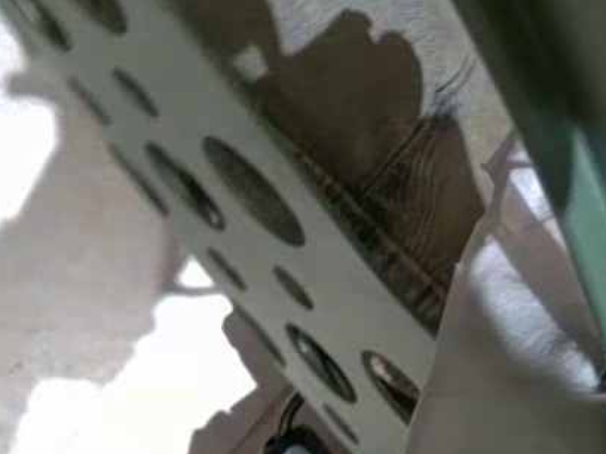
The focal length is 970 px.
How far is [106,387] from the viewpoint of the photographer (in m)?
0.640

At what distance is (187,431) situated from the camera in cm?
64.6

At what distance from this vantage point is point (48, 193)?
633mm

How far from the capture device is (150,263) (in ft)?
2.104

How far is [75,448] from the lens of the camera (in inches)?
25.13

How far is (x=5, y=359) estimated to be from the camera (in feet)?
2.075
